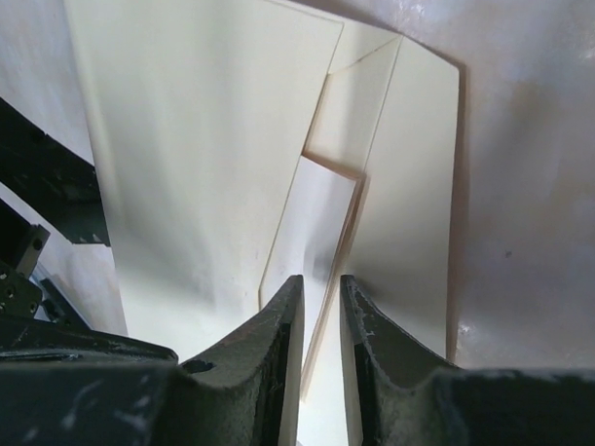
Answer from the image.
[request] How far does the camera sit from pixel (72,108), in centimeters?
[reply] 28.1 centimeters
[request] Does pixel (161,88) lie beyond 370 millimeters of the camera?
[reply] Nope
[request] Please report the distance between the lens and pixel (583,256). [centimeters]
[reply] 9.0 centimeters
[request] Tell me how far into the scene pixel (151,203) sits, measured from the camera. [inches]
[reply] 7.2 inches
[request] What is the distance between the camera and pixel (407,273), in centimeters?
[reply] 12.6 centimeters
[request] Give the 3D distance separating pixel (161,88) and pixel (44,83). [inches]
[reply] 7.4 inches
